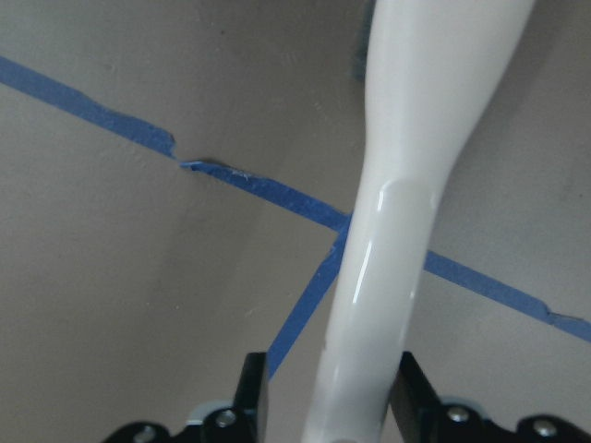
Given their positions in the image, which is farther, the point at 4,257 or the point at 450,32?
the point at 4,257

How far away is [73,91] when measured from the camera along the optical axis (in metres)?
0.163

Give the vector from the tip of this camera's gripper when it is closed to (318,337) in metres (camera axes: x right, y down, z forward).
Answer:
(-0.001, 0.000, 0.055)

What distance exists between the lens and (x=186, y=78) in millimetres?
161

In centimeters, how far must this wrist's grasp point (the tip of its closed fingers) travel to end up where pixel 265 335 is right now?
6.2

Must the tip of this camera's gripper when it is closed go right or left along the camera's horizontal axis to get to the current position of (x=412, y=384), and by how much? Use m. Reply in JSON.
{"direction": "right", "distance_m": 0.023}

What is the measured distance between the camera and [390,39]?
11.2 cm

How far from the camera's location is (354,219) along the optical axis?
13.0 centimetres

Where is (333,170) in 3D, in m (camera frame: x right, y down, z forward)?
(0.015, -0.022, 0.176)

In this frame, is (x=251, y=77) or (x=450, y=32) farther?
(x=251, y=77)

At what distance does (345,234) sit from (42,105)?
133 millimetres

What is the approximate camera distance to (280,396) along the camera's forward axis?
0.235 metres

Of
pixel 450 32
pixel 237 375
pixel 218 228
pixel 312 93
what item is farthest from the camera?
pixel 237 375

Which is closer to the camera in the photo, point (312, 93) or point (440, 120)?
point (440, 120)

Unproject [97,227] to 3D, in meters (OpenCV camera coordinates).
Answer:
(-0.088, 0.002, 0.190)

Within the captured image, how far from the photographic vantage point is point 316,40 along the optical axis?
0.154m

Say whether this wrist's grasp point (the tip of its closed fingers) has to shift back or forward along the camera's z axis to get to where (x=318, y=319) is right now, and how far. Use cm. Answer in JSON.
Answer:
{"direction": "forward", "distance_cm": 5.0}

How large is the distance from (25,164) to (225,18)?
103 mm

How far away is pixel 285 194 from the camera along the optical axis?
0.181 m

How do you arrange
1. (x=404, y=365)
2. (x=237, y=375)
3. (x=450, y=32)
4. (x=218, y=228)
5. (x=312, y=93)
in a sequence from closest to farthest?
(x=450, y=32) < (x=404, y=365) < (x=312, y=93) < (x=218, y=228) < (x=237, y=375)

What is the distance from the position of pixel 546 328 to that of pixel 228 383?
0.165 m

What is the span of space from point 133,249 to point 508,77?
0.170 meters

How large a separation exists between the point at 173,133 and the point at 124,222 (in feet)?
0.158

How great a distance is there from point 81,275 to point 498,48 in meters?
0.191

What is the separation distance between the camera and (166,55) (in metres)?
0.157

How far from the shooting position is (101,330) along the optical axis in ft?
0.709

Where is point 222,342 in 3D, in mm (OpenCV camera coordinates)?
(-38, 61, 219)
